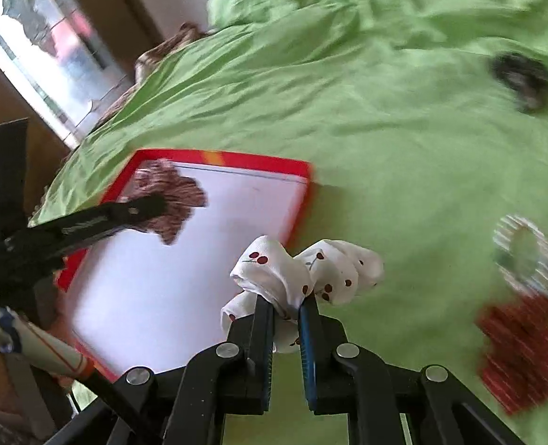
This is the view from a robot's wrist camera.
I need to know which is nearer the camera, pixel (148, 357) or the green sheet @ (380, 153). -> Pixel (148, 357).
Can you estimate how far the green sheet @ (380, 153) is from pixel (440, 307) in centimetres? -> 16.7 cm.
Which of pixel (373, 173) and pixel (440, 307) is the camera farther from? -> Pixel (373, 173).
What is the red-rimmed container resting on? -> The red-rimmed container is resting on a green cloth.
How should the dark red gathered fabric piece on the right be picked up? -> Pinch a fold of the fabric gently.
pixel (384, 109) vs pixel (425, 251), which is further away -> Pixel (384, 109).
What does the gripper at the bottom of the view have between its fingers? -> A white fabric scrunchie with dark dots.
